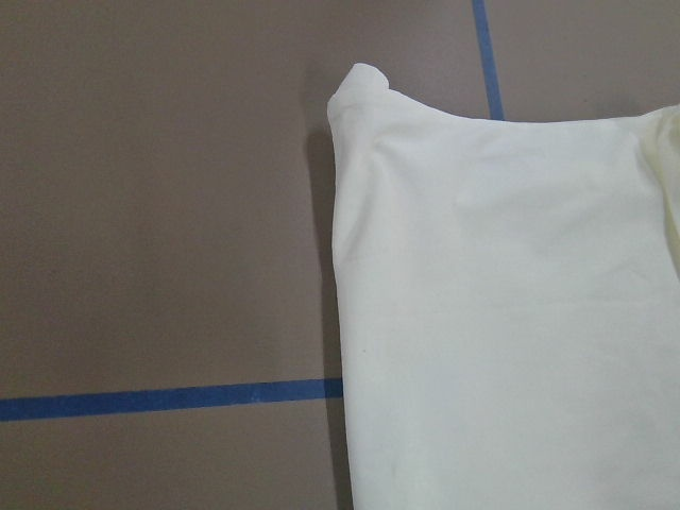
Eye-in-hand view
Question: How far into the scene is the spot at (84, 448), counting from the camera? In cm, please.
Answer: roughly 23.1 cm

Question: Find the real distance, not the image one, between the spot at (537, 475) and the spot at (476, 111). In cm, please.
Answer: roughly 22.7 cm

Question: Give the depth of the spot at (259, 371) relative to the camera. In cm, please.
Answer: roughly 25.6 cm

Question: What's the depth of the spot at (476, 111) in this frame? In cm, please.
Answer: roughly 33.2 cm

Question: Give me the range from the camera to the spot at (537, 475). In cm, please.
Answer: roughly 26.8 cm

